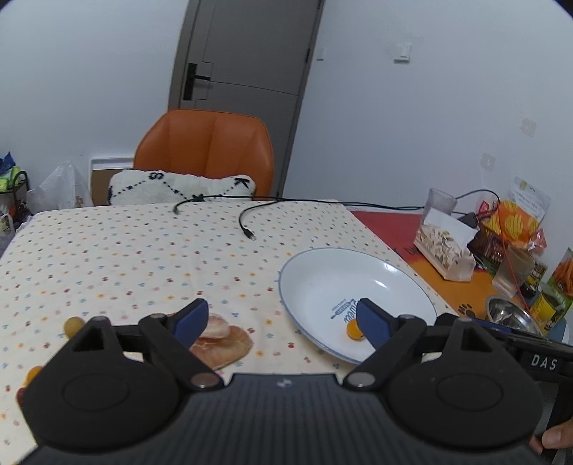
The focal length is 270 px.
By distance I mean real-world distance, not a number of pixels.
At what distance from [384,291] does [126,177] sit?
784mm

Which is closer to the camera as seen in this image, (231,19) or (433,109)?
(433,109)

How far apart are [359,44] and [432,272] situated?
131.7cm

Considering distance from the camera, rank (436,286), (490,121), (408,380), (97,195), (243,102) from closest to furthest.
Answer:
(408,380), (436,286), (490,121), (97,195), (243,102)

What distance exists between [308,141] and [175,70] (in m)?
0.973

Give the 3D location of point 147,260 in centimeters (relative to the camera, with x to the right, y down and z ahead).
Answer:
(-19.3, 2.9, 33.8)

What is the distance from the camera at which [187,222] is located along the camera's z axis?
452 millimetres

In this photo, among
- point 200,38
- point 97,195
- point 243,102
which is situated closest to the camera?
point 200,38

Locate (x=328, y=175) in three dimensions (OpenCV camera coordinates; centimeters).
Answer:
(25.5, -36.8, 150.5)

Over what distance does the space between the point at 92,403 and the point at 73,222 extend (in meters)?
0.474

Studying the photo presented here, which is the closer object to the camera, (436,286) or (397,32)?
(436,286)

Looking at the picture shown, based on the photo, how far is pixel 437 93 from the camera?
80.4 centimetres

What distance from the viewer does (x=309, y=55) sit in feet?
4.998

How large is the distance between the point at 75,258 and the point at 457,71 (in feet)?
4.032

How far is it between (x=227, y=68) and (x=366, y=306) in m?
1.708

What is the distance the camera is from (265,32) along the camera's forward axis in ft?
4.363

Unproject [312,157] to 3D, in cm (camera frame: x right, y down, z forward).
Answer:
(17.5, -51.9, 163.4)

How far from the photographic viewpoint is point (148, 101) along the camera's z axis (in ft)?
4.264

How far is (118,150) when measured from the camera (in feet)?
4.481

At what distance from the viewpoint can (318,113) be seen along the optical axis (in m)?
1.539

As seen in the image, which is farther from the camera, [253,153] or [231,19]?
[231,19]

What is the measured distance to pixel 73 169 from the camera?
1.126 meters

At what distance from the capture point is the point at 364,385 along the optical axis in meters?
0.058
